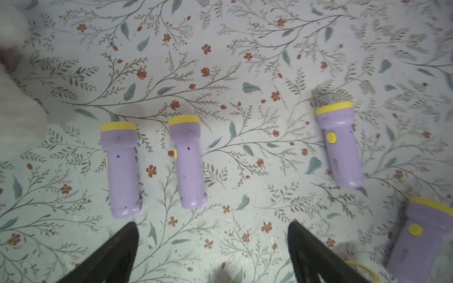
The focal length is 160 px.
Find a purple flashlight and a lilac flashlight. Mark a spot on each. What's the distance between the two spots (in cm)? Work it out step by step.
Purple flashlight: pixel (335, 115), depth ≈ 23.1 cm
Lilac flashlight: pixel (184, 124), depth ≈ 21.8 cm
Offset across the image ≈ 21.8 cm
Depth offset = 23.1 − 21.8 = 1.3 cm
Total distance = √(offset across the image² + depth offset²) = √(21.8² + 1.3²) = 21.8 cm
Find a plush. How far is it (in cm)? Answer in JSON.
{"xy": [30, 121], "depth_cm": 19.1}
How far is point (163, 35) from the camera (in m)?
0.27
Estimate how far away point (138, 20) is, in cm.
27.1
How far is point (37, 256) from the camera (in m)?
0.23
